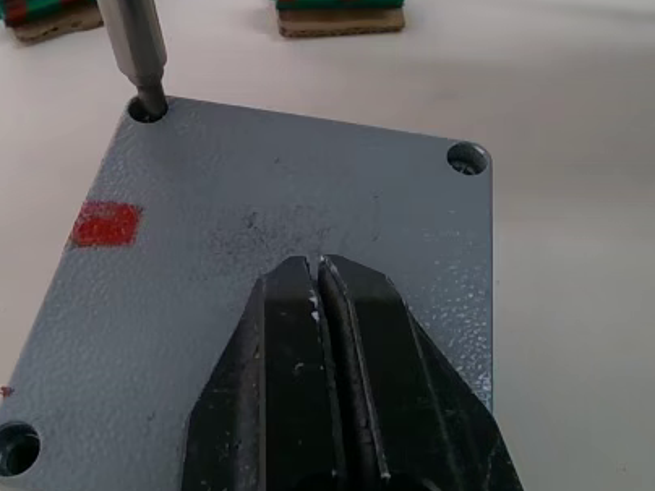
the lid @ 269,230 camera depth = 4.1 inches.
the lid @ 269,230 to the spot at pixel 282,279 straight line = 0.6 inches.
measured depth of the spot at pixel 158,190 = 4.2 inches.
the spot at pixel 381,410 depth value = 2.5 inches.
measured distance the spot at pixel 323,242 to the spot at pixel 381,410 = 1.8 inches.
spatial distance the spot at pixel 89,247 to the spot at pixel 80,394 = 0.9 inches.
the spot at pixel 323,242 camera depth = 4.1 inches.
